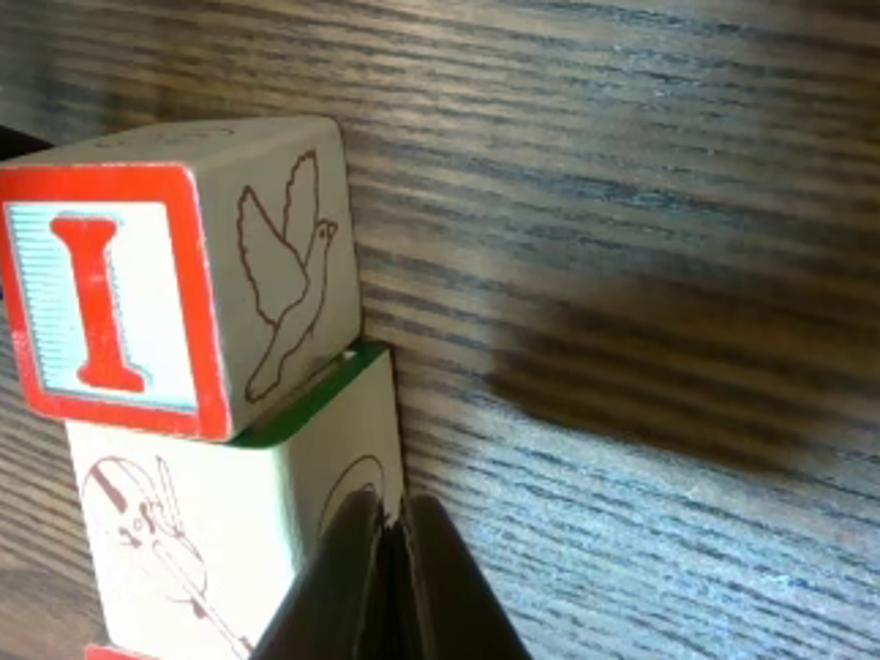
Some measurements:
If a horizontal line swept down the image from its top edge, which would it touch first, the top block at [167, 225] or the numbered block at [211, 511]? The top block.
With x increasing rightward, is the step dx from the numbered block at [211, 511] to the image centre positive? Yes.
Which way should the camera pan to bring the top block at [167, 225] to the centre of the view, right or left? Left.
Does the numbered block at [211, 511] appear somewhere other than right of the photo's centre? Yes.
